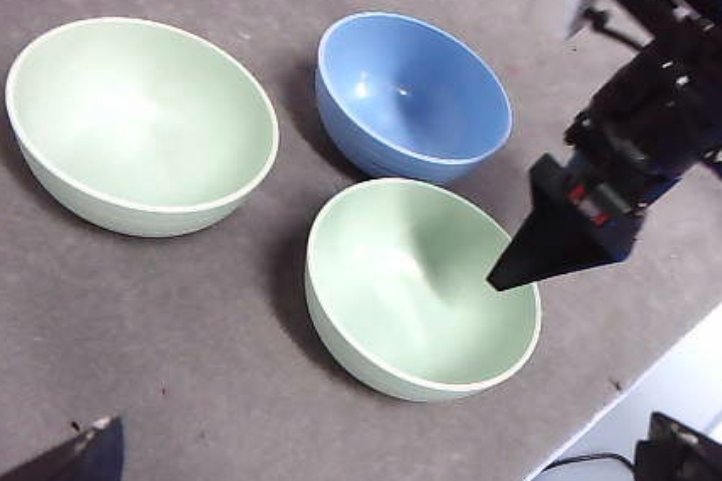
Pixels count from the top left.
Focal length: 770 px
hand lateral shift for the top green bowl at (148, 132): Left 14 cm.
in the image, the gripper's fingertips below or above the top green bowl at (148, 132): Below.
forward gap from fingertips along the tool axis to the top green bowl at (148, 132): 34 cm.
